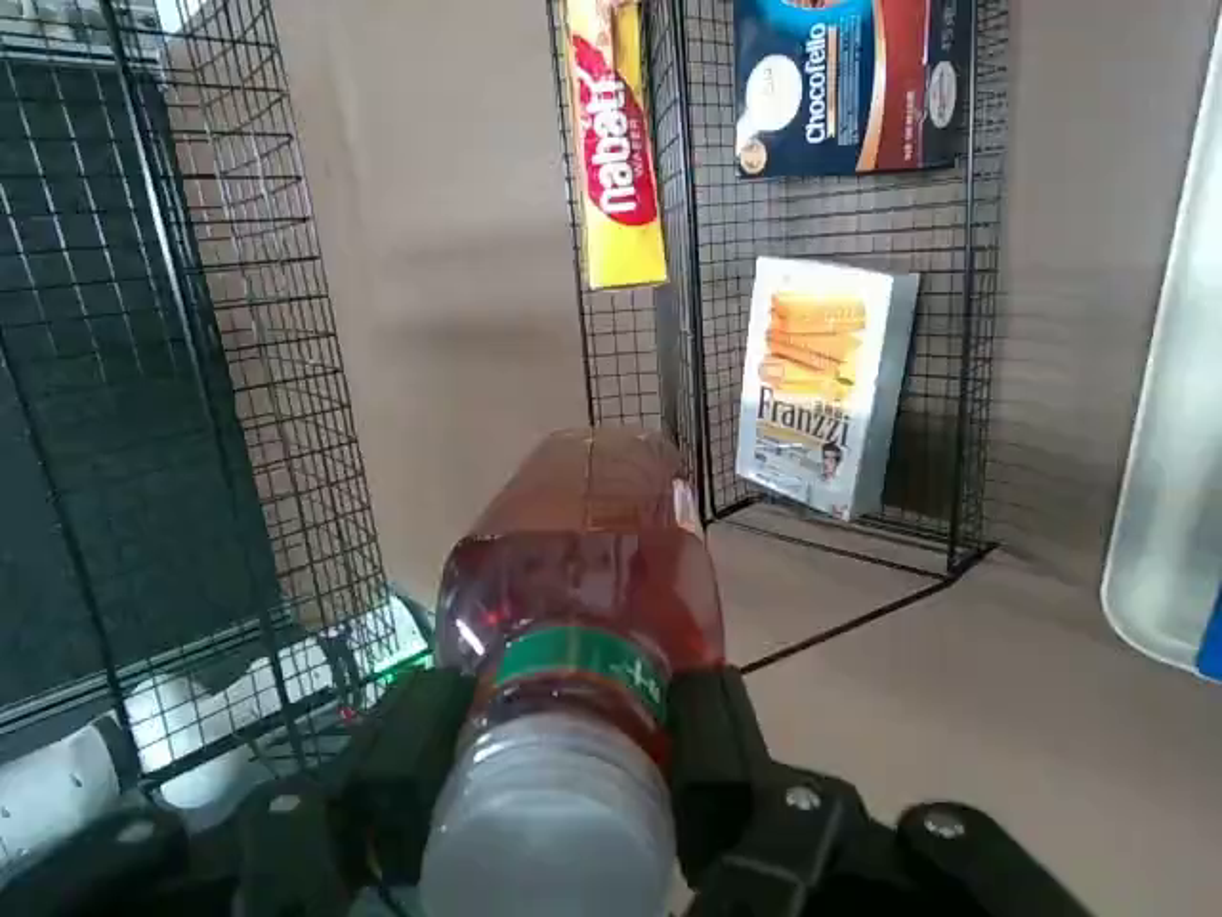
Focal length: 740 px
Width across the white box near <825, 383>, please.

Approximately 10.2cm

Compute the real length of the white box near <825, 383>.

Approximately 16.0cm

Which one is closer up, the white box near <825, 383> or the yellow-and-red pack near <615, 144>?

The yellow-and-red pack

